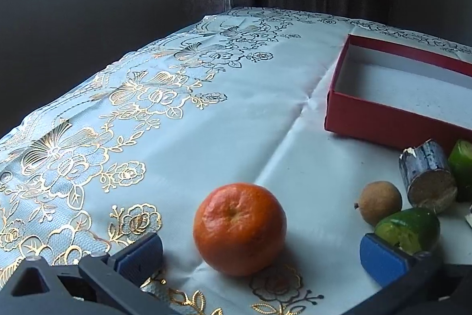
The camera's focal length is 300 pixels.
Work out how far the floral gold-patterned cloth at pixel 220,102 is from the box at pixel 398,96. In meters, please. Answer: ~0.180m
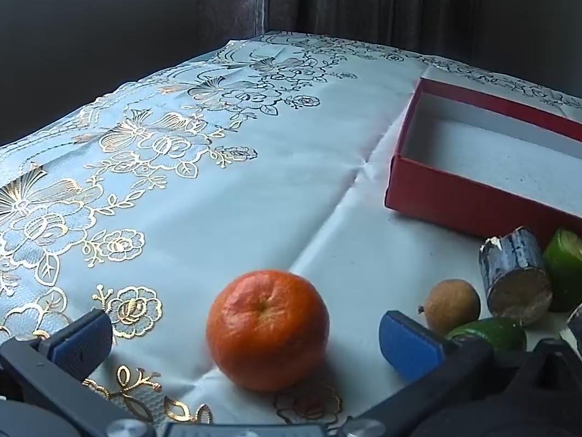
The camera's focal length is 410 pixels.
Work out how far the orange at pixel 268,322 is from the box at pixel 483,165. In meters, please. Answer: ~0.237m
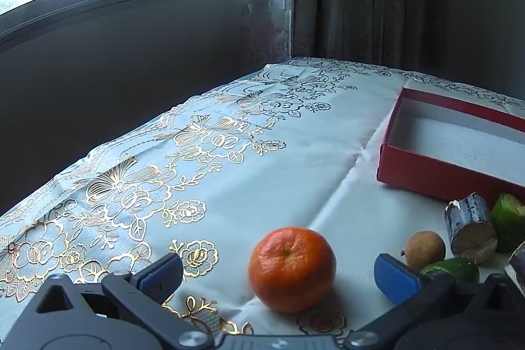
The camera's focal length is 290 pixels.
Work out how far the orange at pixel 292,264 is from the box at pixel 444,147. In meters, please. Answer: ~0.235m
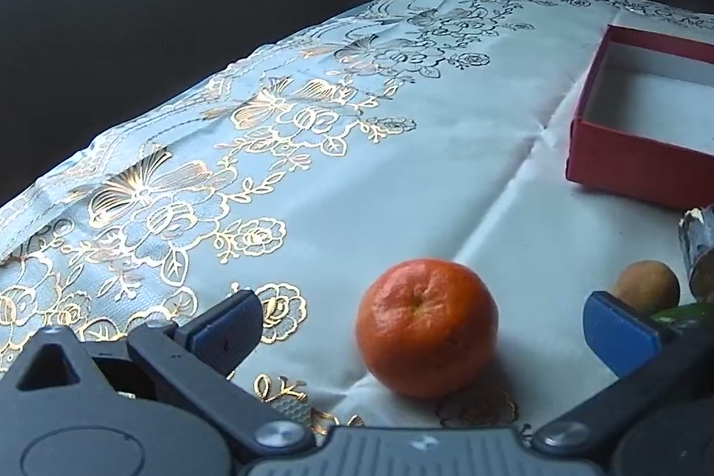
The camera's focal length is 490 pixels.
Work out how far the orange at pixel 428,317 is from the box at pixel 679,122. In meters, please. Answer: ~0.235m
